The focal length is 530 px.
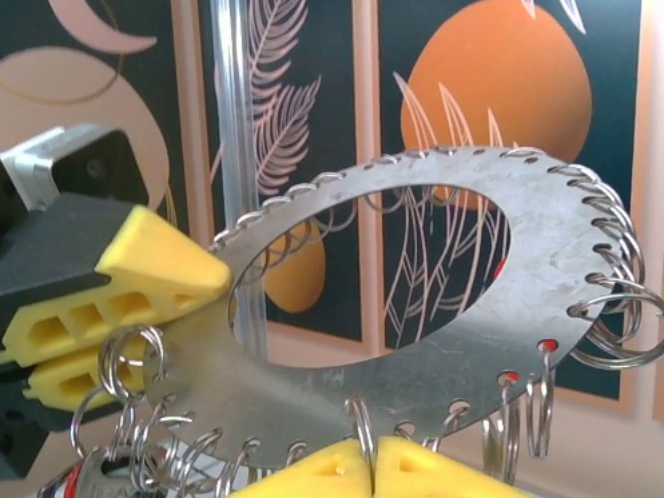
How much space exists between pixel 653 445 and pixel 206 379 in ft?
1.748

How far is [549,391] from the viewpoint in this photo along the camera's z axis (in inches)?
3.78

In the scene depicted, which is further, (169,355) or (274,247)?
(274,247)

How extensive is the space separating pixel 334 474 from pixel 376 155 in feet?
2.129

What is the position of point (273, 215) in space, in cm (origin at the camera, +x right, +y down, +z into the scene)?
(-2.2, -1.2, 20.1)

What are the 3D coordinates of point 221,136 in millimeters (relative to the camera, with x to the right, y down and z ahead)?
(-176, -179, 866)

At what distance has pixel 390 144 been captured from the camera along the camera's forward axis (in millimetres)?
687

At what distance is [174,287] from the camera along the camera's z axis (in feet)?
0.518

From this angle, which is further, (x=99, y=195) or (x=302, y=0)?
(x=302, y=0)

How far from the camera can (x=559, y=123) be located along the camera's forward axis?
1.755ft

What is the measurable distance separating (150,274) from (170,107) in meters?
0.713

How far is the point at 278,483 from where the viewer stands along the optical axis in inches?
2.88

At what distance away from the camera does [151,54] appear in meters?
0.782

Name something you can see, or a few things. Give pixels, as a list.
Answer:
- keyring (551, 250)

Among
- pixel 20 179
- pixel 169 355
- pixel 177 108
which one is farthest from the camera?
pixel 177 108

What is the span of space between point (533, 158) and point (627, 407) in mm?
460

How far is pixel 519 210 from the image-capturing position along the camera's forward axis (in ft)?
0.480

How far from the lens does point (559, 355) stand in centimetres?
10.0
